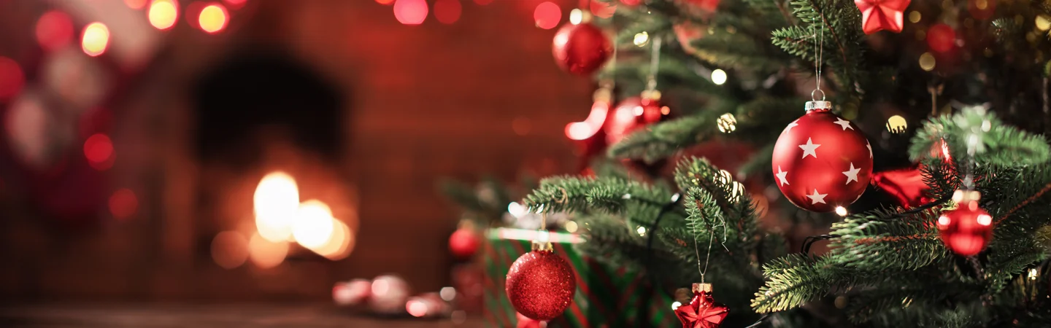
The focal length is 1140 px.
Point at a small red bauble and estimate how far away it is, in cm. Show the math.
Pixel: (822, 159)
Edge pixels: (812, 101), (829, 211)
Span in pixels = √((829 - 812)² + (211 - 101)²) = 111 px
Real span ≈ 6.4 cm
Depth = focal length × real span / span in pixels = 1140 × 6.4 / 111 = 65.7 cm
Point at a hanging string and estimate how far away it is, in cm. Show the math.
Pixel: (818, 63)
Edge pixels: (816, 20), (817, 100)
Span in pixels = √((817 - 816)² + (100 - 20)²) = 80 px
Real span ≈ 5.1 cm
Depth = focal length × real span / span in pixels = 1140 × 5.1 / 80 = 72.7 cm
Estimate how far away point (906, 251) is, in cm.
66.1
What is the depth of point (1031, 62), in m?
0.774
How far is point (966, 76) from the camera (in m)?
0.838
